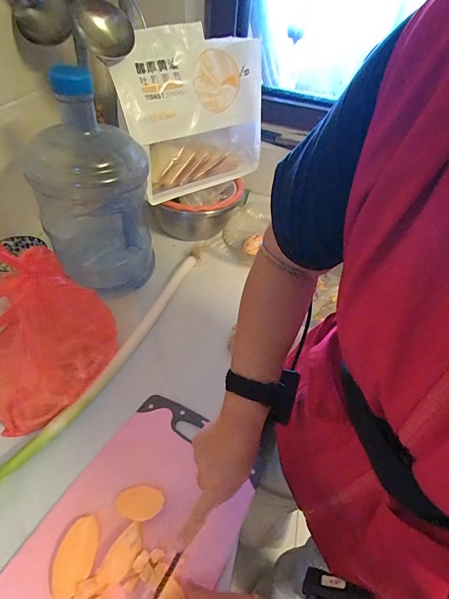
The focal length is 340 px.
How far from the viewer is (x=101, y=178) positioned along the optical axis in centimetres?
52.6

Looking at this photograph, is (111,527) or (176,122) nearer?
(111,527)

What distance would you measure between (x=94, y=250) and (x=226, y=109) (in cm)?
43.4

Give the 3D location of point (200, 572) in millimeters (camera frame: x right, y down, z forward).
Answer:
(-28, 330, 413)

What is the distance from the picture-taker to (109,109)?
2.571 ft

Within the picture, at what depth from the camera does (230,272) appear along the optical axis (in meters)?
0.82

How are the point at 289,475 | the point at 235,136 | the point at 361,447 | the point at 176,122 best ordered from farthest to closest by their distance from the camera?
the point at 235,136, the point at 176,122, the point at 289,475, the point at 361,447

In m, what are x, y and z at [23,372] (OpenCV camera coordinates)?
(-0.295, 0.107, 0.502)

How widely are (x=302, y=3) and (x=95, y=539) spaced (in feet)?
3.58

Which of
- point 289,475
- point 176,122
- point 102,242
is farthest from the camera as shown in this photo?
point 176,122

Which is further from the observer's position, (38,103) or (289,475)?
(38,103)

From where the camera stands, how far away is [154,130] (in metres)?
0.70

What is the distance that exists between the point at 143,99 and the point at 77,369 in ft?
1.72

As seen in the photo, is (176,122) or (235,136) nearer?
(176,122)

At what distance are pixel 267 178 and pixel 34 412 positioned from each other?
33.80 inches

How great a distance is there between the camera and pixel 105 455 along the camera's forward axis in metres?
0.50

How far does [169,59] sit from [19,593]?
864mm

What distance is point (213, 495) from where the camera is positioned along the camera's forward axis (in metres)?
0.41

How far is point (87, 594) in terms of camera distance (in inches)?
15.11

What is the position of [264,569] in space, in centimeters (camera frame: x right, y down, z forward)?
(11.1, 75.9, 96.3)

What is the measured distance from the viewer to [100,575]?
0.40 metres

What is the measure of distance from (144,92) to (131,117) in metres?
0.05

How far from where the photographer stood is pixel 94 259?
0.65 metres
